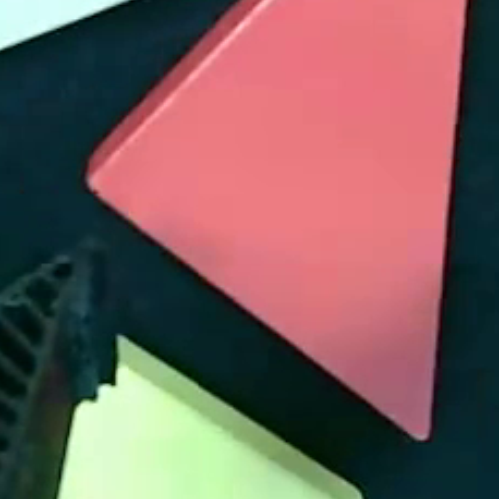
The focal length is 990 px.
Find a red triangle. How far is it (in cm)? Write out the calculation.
Position in the image: (330, 162)
Edges: (161, 82), (456, 107)
Size in the image = √((456 − 161)² + (107 − 82)²) = 296 px
Real size ≈ 4.2 cm
Depth = focal length × real size / size in the image = 990 × 4.2 / 296 = 14.0 cm
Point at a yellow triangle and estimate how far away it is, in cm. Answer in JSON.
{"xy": [188, 473], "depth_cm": 16.5}
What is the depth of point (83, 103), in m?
0.138
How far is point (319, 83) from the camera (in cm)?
13.7
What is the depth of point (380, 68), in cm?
13.6
